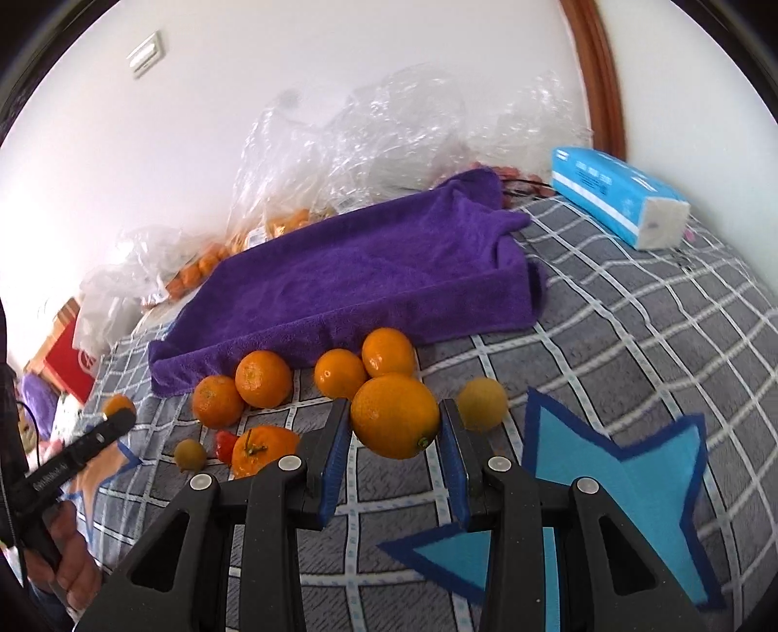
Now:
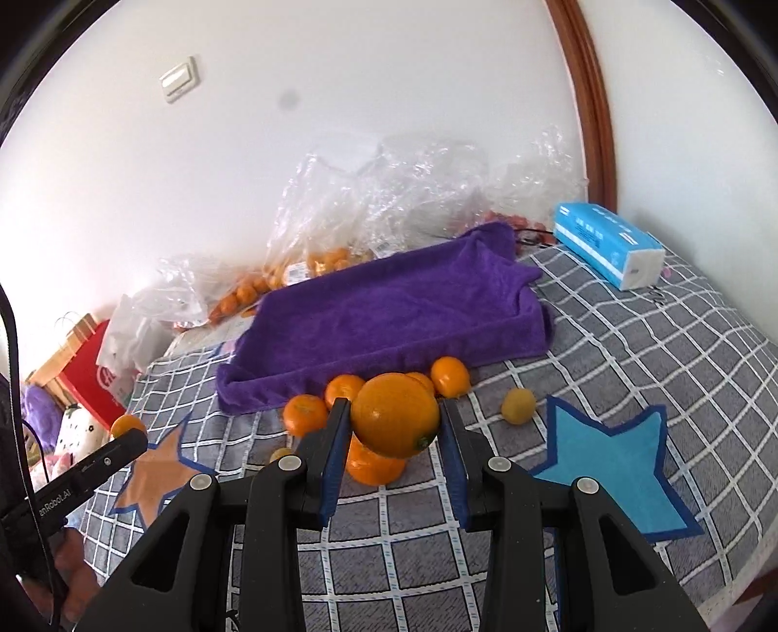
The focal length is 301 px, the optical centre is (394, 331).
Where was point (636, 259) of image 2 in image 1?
[655, 210]
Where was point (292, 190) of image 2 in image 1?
[250, 149]
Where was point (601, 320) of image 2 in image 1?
[612, 284]
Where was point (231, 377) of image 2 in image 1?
[157, 354]
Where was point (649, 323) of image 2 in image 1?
[676, 292]
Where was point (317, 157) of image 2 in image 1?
[274, 110]
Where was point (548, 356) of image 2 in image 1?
[536, 331]
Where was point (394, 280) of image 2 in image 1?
[355, 239]
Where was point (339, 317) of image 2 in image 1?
[286, 283]
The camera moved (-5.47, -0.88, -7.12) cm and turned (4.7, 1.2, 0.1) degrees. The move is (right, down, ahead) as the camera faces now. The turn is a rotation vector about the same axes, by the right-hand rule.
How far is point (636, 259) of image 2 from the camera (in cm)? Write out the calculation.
Match in image 1: (655, 210)
Lens distortion: too large to triangulate
Depth by eye ≈ 25.0 cm
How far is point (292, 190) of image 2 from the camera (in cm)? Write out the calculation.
Match in image 1: (250, 149)
Lens distortion: too large to triangulate
Depth by eye ≈ 43.8 cm
